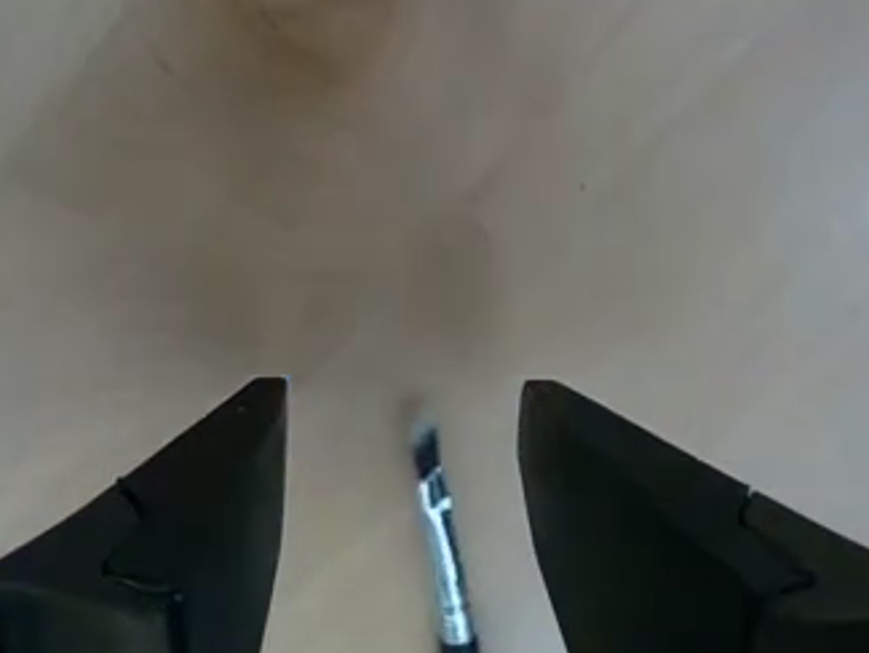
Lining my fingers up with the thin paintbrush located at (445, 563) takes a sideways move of 0.008 meters right.
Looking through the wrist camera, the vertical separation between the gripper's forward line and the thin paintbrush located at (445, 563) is 0.030 meters down.
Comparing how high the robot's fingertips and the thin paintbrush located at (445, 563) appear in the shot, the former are higher.
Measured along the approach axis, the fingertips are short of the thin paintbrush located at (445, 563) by 0.009 meters.
